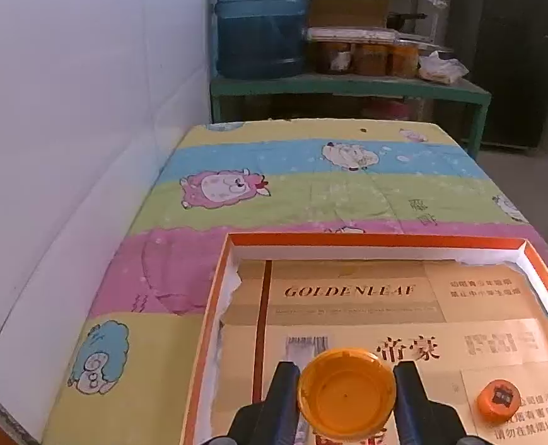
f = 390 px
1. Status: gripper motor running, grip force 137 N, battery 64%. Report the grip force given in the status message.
137 N
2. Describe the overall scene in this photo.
A black gripper holds a round orange object over a shallow tray lined with printed cardboard, with a smaller orange piece lying in it. The tray rests on a striped, pastel-coloured cloth decorated with cartoon sheep, beside a white wall. Behind it, a green shelf holds a blue water jug and several containers.
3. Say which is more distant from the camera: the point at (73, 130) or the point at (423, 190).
The point at (423, 190).
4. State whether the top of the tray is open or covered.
The top of the tray is open.
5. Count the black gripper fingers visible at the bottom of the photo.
There are two black gripper fingers.
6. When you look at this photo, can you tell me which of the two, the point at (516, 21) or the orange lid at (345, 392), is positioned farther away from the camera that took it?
The point at (516, 21).
